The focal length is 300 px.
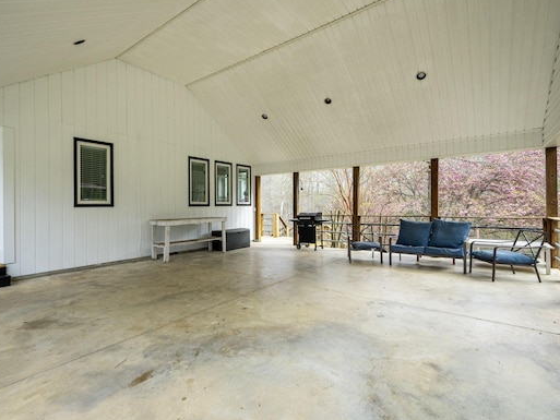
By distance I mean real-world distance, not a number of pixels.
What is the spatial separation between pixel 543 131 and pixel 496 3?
2.87 metres

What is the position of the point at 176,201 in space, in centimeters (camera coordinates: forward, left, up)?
(708, 251, 21)

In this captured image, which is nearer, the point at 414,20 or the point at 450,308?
the point at 450,308

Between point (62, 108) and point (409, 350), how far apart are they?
615 centimetres

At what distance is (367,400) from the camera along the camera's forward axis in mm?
1793

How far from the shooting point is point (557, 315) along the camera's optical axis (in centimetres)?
332

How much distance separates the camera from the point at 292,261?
6.34 meters

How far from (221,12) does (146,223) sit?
4.31m

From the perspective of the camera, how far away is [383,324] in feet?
9.75

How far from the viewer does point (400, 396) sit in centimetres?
185

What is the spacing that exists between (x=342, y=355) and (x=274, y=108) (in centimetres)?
613

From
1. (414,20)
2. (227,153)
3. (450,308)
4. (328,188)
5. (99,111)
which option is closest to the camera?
(450,308)

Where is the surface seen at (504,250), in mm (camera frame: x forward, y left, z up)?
(6306, -4487, -811)

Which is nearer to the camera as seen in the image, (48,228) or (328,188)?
(48,228)

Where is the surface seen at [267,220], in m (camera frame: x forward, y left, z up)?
(13.05, 0.56, -0.48)

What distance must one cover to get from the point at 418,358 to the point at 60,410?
2.37 m

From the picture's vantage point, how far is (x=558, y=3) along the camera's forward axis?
392 cm

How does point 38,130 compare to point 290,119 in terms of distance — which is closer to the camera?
point 38,130

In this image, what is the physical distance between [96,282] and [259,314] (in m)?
2.87

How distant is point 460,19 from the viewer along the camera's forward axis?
4.41m

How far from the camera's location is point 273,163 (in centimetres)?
930

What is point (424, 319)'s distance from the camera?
10.3 feet

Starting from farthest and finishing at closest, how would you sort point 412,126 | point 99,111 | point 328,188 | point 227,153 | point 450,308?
point 328,188 → point 227,153 → point 412,126 → point 99,111 → point 450,308
